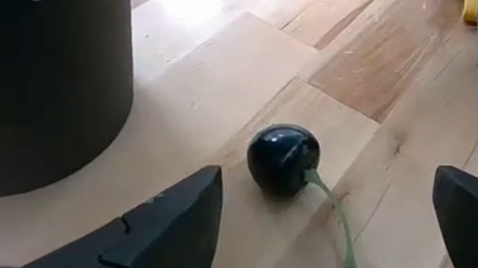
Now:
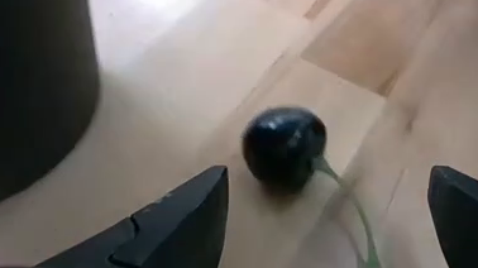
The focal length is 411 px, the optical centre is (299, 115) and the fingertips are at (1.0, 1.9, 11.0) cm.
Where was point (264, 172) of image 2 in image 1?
[263, 180]
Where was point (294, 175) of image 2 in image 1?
[287, 184]
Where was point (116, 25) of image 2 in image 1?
[151, 45]
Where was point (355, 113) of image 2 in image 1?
[350, 134]
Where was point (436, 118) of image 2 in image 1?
[423, 144]
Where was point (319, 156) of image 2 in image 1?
[311, 169]
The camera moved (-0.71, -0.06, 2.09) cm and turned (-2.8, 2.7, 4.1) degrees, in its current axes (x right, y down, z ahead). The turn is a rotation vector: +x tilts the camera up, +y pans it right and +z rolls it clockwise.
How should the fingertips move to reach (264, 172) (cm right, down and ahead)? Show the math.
Match in image 1: (263, 180)
Lens distortion: small
With the camera's turn undone = (263, 180) rotated by (2.8, -2.7, -4.1) degrees = (248, 163)
Parallax in x = 248 - 264 = -16 px
Pixels from centre = 248 - 299 = -51 px
Depth = (focal length * move right - pixels from centre * move ahead) / parallax = (411 * (-0.71) - (-51) * 2.09) / (-16) = (-291.81 - (-106.59)) / (-16) = -185.22 / (-16) = 11.6 cm
Right of the camera = (x - centre x) * depth / focal length = (264 - 299) * 11.6 / 411 = -1.0 cm
Down from the camera = (y - centre y) * depth / focal length = (172 - 115) * 11.6 / 411 = 1.6 cm
From the fingertips = (right, down, depth) - fingertips = (-1.0, 1.6, 11.6) - (1.0, 1.9, 11.0) = (-2.0, -0.3, 0.6) cm
Between the fingers? maybe
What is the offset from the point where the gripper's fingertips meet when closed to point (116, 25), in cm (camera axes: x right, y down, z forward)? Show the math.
Match in image 1: (151, 45)
Lens distortion: small
With the camera's turn undone = (151, 45) rotated by (2.8, -2.7, -4.1) degrees = (122, 34)
Parallax in y = 34 - 25 = 9 px, too small to triangulate
Estimated depth ~ 16.4 cm
Right of the camera = (x - centre x) * depth / focal length = (116 - 299) * 16.4 / 411 = -7.3 cm
Down from the camera = (y - centre y) * depth / focal length = (25 - 115) * 16.4 / 411 = -3.6 cm
From the fingertips = (right, down, depth) - fingertips = (-7.3, -3.6, 16.4) - (1.0, 1.9, 11.0) = (-8.3, -5.5, 5.4) cm
Between the fingers? no
